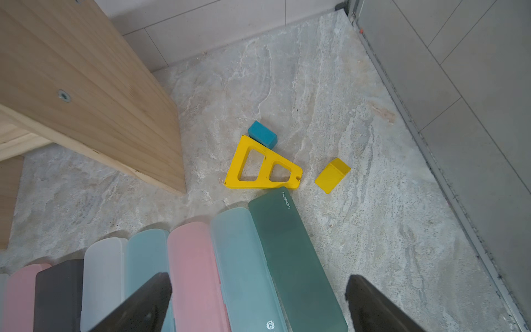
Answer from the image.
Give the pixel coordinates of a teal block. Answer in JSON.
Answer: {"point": [262, 133]}
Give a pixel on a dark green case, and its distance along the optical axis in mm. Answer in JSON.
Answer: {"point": [289, 259], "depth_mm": 275}
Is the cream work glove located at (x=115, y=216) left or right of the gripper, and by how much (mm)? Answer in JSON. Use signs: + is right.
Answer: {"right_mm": null}
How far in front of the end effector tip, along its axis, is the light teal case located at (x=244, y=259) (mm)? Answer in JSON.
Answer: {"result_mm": 141}
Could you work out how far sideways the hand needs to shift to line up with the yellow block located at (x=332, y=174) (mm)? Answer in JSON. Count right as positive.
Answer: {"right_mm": 118}
